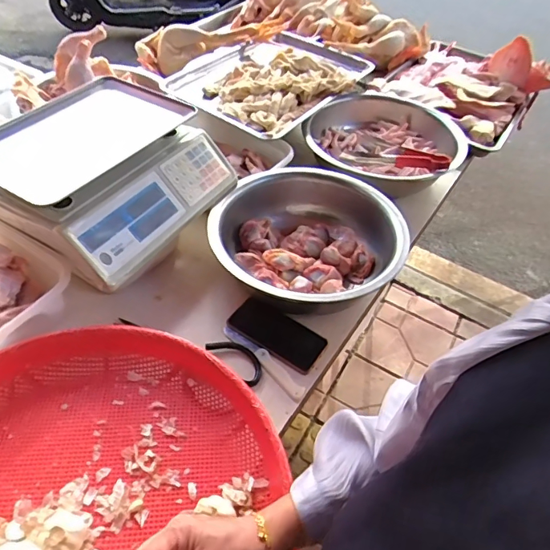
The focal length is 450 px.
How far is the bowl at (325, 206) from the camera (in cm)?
82.0
